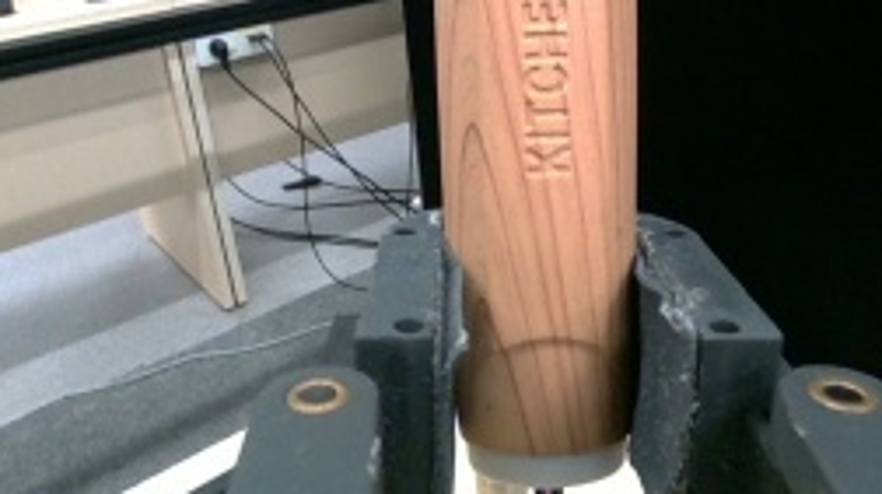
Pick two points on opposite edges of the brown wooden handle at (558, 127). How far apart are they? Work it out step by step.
True span ≈ 2.4 cm
Opposite edges: (441, 131), (634, 126)
Apparent span = √((634 − 441)² + (131 − 126)²) = 193 px
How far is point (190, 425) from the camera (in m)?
1.51
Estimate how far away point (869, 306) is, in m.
0.60
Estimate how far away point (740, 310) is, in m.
0.08
